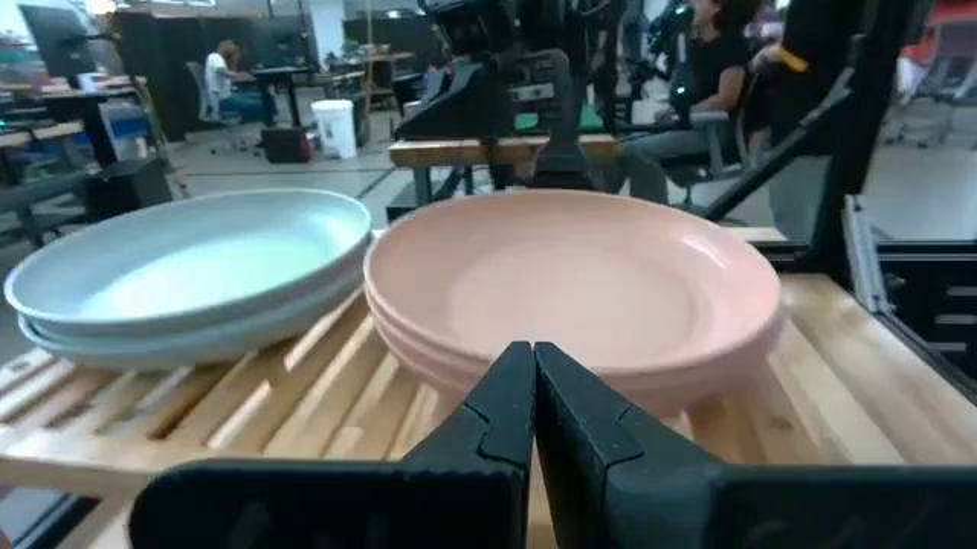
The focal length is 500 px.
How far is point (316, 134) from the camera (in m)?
4.573
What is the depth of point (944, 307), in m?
0.687
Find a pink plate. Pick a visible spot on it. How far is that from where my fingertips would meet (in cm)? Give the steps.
Where the fingertips would meet: pixel (537, 366), depth ≈ 11.0 cm
Pink plate: pixel (599, 273), depth ≈ 29.3 cm
Ahead = object depth − fingertip depth = 29.3 − 11.0 = 18.3 cm
Right of the fingertips ≈ 5.3 cm
Down from the fingertips ≈ -2.3 cm
Distance = √(ahead² + right² + down²) = √(18.3² + 5.3² + (-2.3)²) = 19.2 cm
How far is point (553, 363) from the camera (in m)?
0.090
